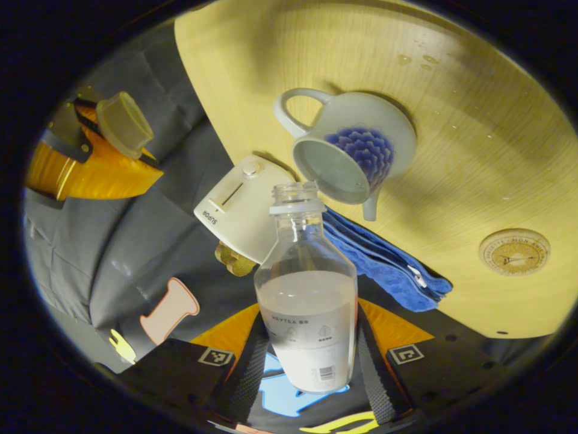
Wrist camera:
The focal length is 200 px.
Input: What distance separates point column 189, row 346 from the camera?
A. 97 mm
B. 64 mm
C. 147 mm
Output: B
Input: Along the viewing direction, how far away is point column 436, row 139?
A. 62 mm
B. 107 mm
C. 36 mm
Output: B
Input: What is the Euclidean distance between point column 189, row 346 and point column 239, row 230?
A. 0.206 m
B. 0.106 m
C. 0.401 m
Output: A
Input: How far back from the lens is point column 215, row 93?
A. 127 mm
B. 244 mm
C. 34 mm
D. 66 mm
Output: B
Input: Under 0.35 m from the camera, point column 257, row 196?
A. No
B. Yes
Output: B
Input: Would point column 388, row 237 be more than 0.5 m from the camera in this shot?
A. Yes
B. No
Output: B
